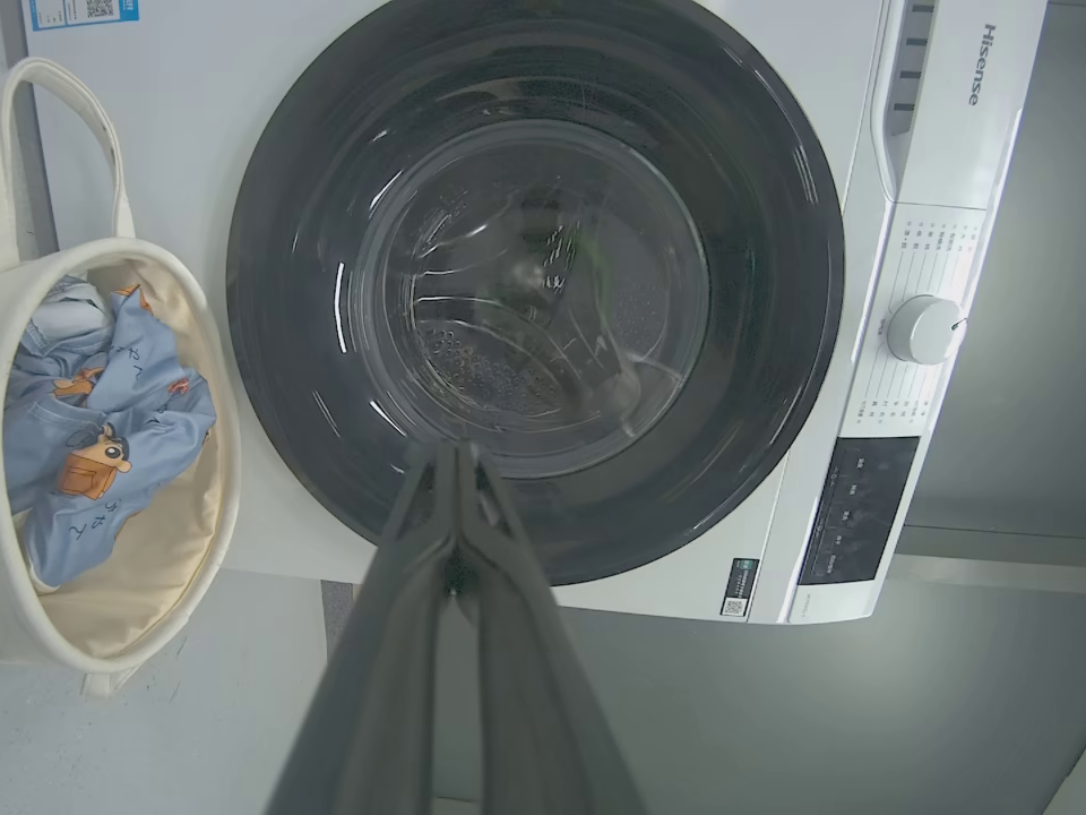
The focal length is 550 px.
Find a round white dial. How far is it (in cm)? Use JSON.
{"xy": [922, 332], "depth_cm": 43.8}
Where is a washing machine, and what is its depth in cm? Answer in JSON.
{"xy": [576, 233], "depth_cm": 49.4}
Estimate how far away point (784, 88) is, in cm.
39.2
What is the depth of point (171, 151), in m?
0.485
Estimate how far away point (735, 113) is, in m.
0.402
